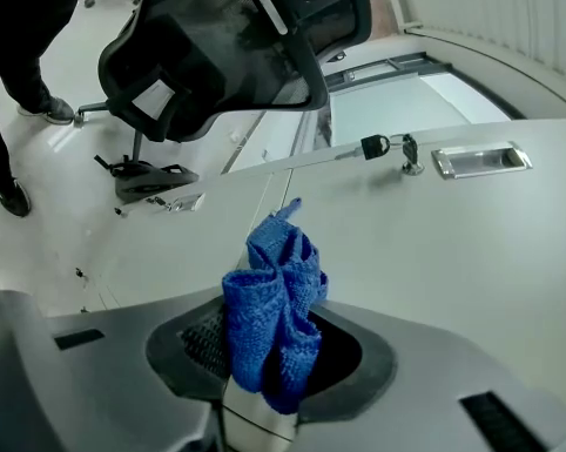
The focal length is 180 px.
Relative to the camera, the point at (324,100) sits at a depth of 349 mm.
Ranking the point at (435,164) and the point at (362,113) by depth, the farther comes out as the point at (362,113).
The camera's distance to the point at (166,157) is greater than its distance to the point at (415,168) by 804 mm.
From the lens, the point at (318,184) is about 191 mm away.
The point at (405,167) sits 149 mm from the camera.
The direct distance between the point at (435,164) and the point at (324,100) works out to 326 mm.
